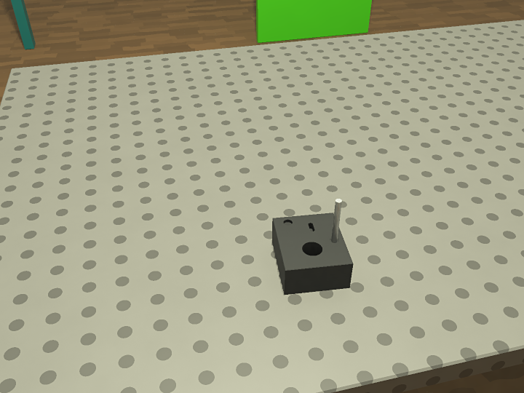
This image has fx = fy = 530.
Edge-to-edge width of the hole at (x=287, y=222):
10 millimetres
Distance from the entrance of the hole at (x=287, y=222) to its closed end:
4 millimetres
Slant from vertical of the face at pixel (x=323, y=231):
90°
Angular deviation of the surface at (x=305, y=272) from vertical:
1°
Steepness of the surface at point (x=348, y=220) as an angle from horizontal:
0°
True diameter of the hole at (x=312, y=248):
21 millimetres
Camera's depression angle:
37°
